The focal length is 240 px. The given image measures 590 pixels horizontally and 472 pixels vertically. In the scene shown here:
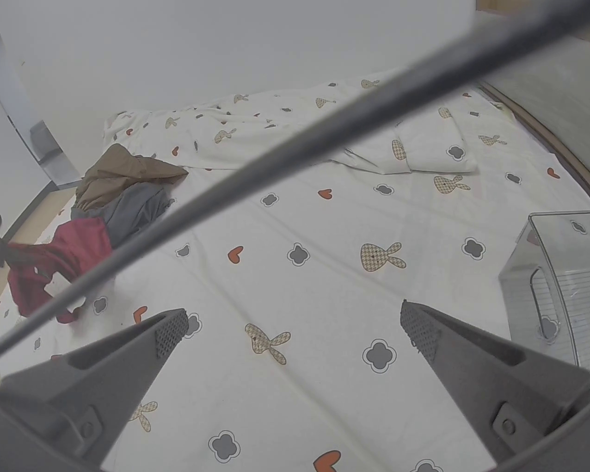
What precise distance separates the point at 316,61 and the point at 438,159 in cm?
74.7

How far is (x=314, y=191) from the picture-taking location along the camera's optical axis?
1.916 feet

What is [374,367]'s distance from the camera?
0.328 metres

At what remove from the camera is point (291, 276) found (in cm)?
45.4

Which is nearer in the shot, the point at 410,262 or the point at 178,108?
the point at 410,262

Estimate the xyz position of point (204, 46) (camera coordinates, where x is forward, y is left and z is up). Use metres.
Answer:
(0.856, 0.433, 0.864)

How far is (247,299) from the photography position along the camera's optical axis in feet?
1.453

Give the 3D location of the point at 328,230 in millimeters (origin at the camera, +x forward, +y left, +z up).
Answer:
(500, -70, 10)

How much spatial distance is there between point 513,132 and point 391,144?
483 mm

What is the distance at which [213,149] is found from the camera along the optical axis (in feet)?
2.510

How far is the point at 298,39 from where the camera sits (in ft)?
2.657

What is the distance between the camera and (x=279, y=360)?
36.4cm

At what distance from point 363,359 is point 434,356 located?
0.300m

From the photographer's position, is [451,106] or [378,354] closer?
[378,354]

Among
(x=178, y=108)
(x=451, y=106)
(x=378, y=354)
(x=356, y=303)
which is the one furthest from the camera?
(x=178, y=108)

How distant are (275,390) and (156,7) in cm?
145.6

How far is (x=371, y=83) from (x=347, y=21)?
0.296 metres

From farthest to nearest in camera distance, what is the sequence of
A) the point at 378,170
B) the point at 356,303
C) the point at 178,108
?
the point at 178,108
the point at 378,170
the point at 356,303

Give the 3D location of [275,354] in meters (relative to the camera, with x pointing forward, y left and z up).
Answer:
(0.372, 0.030, -0.189)

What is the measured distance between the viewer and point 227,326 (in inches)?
16.39

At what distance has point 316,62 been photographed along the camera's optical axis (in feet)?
2.900

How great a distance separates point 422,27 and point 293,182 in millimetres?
917
